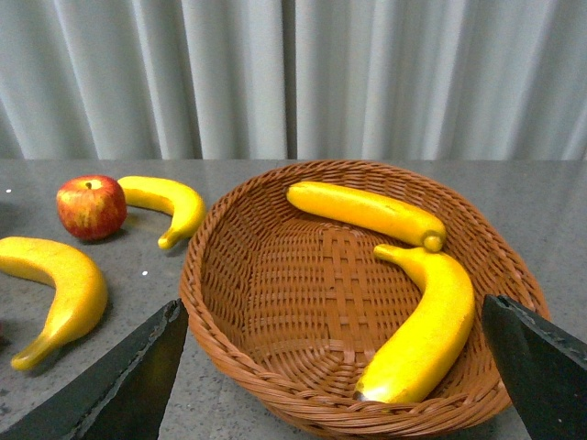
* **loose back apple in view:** Y
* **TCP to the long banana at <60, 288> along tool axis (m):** 0.160
